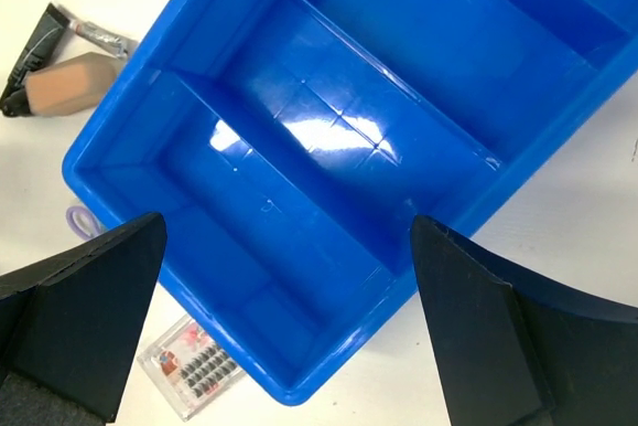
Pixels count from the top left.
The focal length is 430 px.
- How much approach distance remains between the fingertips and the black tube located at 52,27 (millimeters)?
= 222
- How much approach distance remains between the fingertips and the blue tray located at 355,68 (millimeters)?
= 156
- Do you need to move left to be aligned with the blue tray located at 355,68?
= no
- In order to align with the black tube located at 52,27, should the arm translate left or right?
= left
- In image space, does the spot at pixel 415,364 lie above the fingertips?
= no
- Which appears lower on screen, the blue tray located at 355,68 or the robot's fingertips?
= the robot's fingertips
